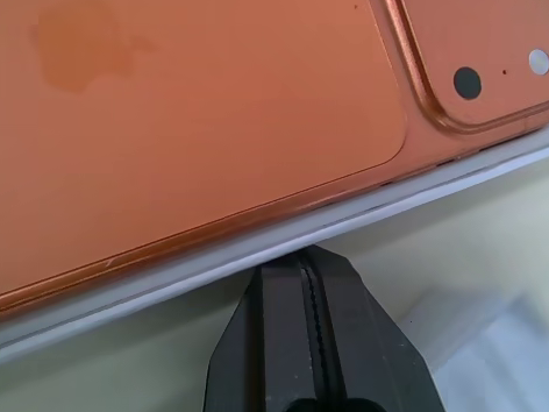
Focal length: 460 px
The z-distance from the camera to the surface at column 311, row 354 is 6.4 cm.
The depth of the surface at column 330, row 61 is 8.7 cm.
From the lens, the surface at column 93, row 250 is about 7.3 cm away.
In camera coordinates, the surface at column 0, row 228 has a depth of 7.1 cm.
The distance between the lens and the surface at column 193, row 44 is 8.1 cm.
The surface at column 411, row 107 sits 9.2 cm from the camera.
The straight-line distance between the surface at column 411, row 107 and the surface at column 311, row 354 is 5.4 cm.
